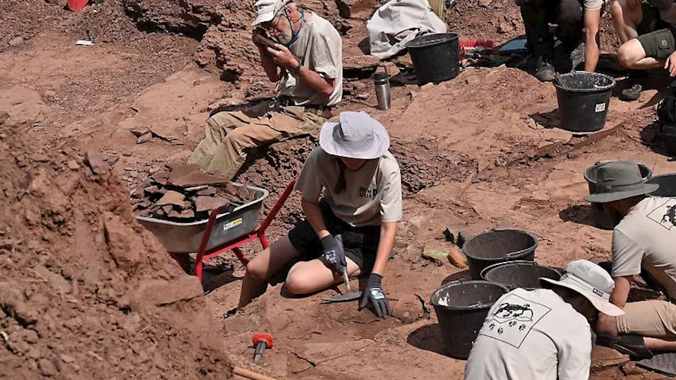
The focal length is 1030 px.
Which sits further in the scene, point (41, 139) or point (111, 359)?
point (41, 139)

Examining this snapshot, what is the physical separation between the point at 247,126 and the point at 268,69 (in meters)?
0.49

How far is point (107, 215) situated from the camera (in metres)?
4.16

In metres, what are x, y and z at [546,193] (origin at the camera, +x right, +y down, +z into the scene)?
(1.57, 0.03, 7.70)

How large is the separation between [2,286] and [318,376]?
237cm

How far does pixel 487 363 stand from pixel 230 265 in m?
4.09

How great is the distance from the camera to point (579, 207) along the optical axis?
24.5 ft

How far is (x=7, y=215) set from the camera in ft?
12.8

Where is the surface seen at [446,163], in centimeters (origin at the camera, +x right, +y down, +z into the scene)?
(87, -21, 822)

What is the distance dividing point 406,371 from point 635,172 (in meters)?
1.70

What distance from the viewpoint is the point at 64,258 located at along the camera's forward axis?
3912 millimetres

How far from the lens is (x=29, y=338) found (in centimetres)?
348

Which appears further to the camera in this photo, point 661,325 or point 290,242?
point 290,242

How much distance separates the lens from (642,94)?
8.83 m

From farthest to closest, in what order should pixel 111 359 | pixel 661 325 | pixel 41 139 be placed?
pixel 41 139 > pixel 661 325 > pixel 111 359

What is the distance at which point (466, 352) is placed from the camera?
559 cm

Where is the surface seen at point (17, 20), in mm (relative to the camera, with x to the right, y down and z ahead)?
(-4082, -2168, 13330)

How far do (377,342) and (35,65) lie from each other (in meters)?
7.69

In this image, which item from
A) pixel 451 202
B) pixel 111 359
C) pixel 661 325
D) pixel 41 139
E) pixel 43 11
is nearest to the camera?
pixel 111 359

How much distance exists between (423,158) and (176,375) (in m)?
4.66

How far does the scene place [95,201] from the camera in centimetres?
415

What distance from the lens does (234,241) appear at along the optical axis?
23.0 ft

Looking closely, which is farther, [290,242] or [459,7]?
[459,7]
